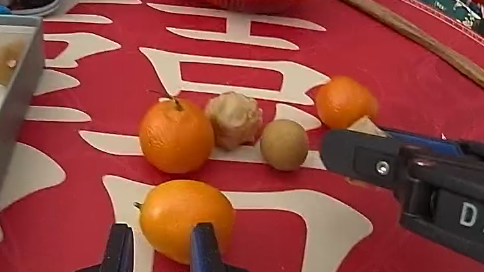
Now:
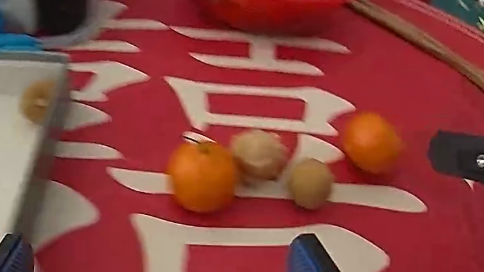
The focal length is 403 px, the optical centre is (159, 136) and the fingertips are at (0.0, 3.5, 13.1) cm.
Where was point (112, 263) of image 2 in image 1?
[79, 224]
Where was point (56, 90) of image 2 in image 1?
[26, 52]
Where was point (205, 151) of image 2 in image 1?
[178, 107]
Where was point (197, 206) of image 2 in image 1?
[169, 166]
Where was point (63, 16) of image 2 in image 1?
out of view
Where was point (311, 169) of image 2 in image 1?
[288, 132]
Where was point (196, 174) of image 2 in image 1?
[167, 131]
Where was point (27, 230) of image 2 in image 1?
out of view
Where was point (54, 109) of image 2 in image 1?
[22, 70]
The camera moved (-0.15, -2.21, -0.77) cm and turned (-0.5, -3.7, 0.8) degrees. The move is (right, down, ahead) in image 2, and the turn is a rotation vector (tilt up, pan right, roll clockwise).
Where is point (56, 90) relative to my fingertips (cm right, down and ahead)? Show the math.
In image 1: (26, 52)
Lens distortion: too large to triangulate
Depth ≈ 21.6 cm
Right of the camera ≈ -5.7 cm
Down from the camera ≈ -2.5 cm
From the fingertips = (right, down, depth) - fingertips = (-5.7, -2.5, 21.6) - (0.0, 3.5, 13.1) = (-5.7, -6.0, 8.5) cm
Between the fingers? no
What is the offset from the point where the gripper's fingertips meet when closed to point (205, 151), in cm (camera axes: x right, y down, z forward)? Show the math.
In image 1: (178, 107)
Lens distortion: small
Without the rotation = (178, 107) rotated by (0.5, 3.7, -0.8) degrees = (204, 103)
Disparity in y = 103 - 151 = -48 px
Pixels from centre = 103 - 136 = -33 px
Depth = (focal length × move down - pixels from centre × move ahead) / disparity = (403 × (-2.21) - (-33) × (-0.77)) / (-48) = (-890.63 - 25.41) / (-48) = -916.04 / (-48) = 19.1 cm
Right of the camera = (x - centre x) × depth / focal length = (205 - 159) × 19.1 / 403 = 2.2 cm
Down from the camera = (y - centre y) × depth / focal length = (151 - 136) × 19.1 / 403 = 0.7 cm
From the fingertips = (right, down, depth) - fingertips = (2.2, 0.7, 19.1) - (0.0, 3.5, 13.1) = (2.2, -2.8, 6.0) cm
Between the fingers? no
